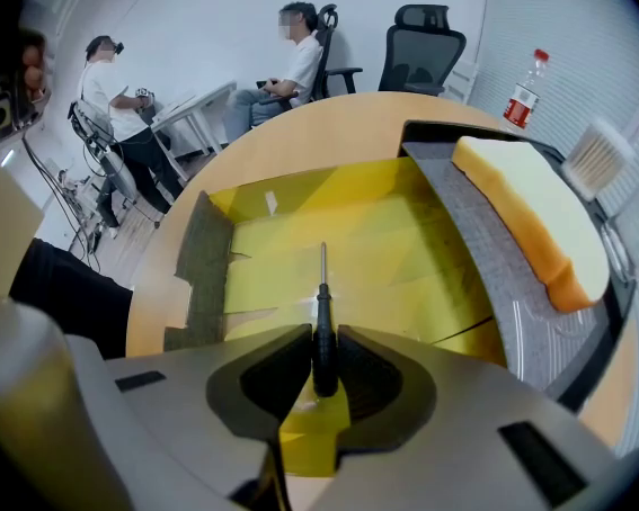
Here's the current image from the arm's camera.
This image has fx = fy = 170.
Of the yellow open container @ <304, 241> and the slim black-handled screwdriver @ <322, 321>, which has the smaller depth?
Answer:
the slim black-handled screwdriver
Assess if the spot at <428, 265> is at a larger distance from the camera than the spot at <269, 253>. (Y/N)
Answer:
N
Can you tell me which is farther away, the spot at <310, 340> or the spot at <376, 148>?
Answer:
the spot at <376, 148>
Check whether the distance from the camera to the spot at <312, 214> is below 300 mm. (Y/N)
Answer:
Y
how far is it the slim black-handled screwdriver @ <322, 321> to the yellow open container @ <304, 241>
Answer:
72 mm
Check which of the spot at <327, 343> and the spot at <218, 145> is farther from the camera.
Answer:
the spot at <218, 145>
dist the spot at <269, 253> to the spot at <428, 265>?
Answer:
139 mm
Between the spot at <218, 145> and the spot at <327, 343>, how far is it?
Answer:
1712 mm
